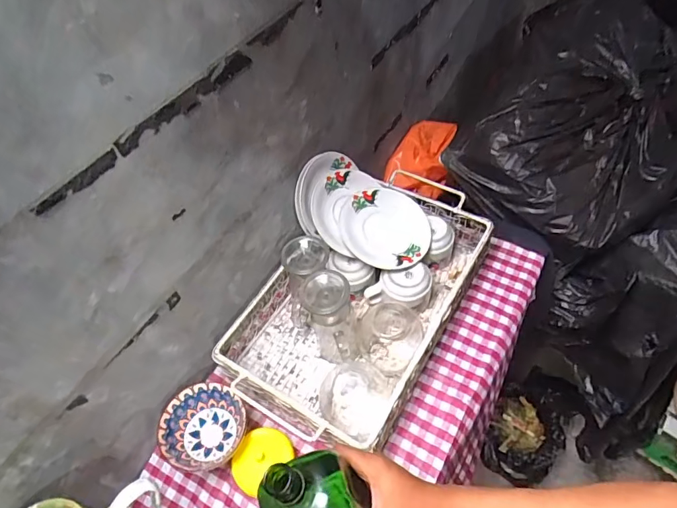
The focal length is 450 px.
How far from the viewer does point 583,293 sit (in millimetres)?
851

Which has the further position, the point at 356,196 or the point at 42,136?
the point at 356,196

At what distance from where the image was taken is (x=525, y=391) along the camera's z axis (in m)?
1.235

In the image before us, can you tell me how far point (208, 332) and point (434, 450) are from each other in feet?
1.144

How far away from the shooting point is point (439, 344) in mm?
681

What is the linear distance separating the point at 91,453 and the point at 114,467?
64mm

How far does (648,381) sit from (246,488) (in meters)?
0.735

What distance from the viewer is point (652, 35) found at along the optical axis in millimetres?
877

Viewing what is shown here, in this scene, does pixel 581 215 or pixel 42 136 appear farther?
pixel 581 215

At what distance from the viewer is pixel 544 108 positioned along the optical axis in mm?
756

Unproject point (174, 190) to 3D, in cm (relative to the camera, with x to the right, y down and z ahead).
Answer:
(-17.5, -6.8, 47.7)

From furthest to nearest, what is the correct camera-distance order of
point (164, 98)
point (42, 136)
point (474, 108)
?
1. point (474, 108)
2. point (164, 98)
3. point (42, 136)

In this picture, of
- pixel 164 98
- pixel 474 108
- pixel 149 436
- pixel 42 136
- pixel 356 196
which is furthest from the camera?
pixel 474 108

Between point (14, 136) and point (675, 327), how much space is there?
3.091 feet

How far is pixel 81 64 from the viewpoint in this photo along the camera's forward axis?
1.134ft

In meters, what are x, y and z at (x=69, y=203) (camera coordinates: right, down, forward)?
(-0.230, -0.043, 0.380)

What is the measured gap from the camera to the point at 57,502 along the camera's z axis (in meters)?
0.449

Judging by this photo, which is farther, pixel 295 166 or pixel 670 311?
pixel 670 311

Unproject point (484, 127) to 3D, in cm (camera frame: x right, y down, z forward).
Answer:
(24.9, -21.6, 76.1)

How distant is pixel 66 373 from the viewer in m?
0.448

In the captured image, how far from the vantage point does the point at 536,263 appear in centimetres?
76.7

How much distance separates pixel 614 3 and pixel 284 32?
0.737 meters

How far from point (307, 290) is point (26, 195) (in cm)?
34.7
